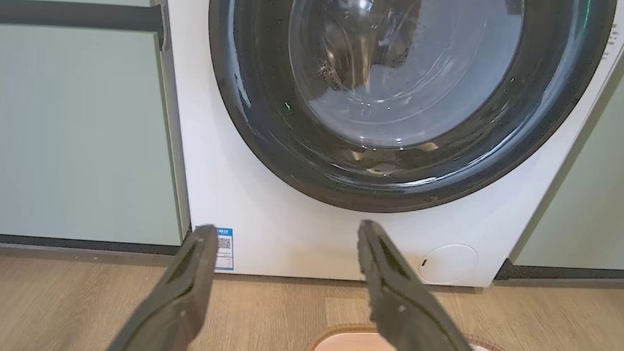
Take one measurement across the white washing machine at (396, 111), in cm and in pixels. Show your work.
Actual span ~ 60.0 cm
Opposite edges: (179, 111), (590, 111)
Span in pixels = 590 - 179 = 411 px
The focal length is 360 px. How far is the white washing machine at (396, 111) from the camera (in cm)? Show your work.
Distance = focal length * actual span / span in pixels = 360 * 60.0 / 411 = 52.6 cm
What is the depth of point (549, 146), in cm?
54.3
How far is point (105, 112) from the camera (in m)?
0.514
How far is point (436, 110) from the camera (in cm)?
51.8
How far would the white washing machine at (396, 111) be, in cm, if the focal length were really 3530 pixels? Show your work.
Distance = focal length * actual span / span in pixels = 3530 * 60.0 / 411 = 515.3 cm
